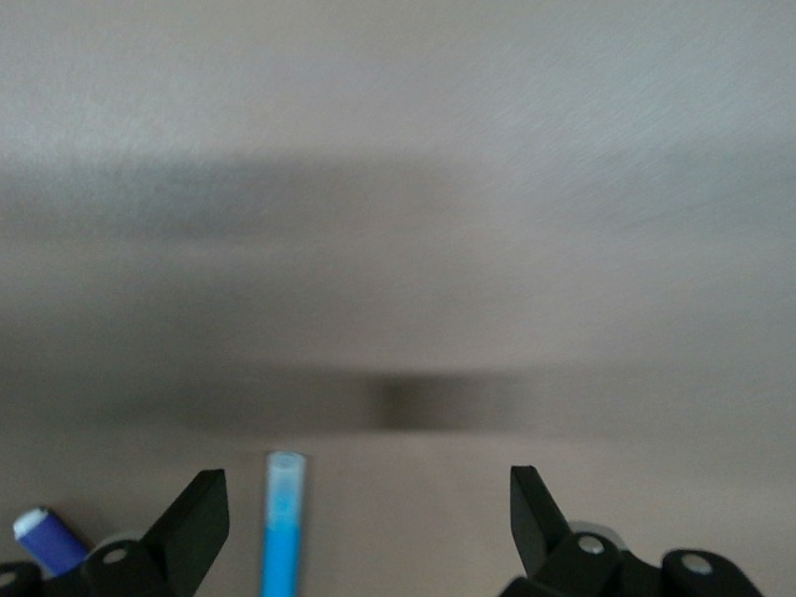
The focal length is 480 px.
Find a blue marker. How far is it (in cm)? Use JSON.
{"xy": [286, 465], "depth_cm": 22.4}
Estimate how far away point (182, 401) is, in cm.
21.9
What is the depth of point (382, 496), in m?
0.228
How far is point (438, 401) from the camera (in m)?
0.213
